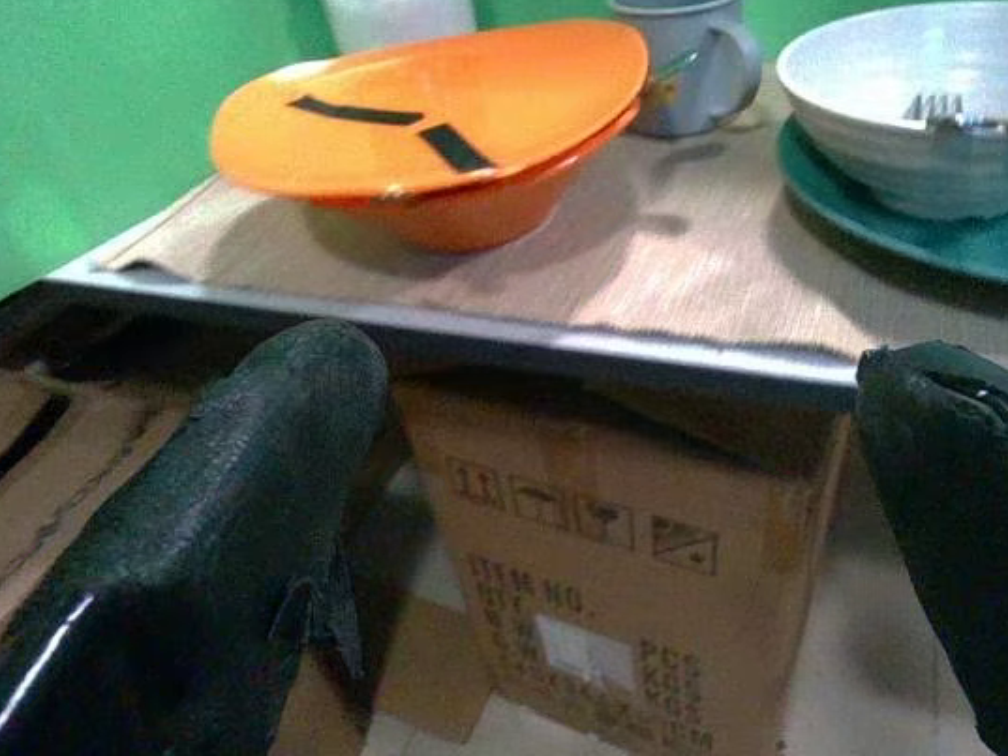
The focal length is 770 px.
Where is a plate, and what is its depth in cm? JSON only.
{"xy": [451, 113], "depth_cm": 39.2}
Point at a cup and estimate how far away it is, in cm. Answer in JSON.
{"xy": [706, 60], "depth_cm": 42.7}
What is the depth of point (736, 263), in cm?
34.3
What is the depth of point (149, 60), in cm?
46.8
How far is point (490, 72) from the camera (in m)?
0.429
